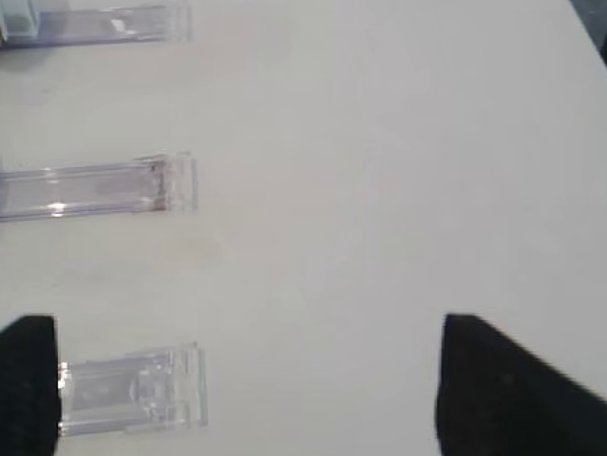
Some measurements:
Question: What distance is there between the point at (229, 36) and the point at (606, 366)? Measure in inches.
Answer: About 12.3 inches.

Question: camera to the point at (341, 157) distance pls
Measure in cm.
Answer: About 41.9 centimeters.

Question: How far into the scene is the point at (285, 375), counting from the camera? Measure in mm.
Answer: About 335 millimeters.

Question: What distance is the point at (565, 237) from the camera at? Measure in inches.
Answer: About 15.4 inches.

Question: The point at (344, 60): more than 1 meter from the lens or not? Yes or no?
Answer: No.

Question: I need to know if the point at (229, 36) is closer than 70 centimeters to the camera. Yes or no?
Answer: Yes.

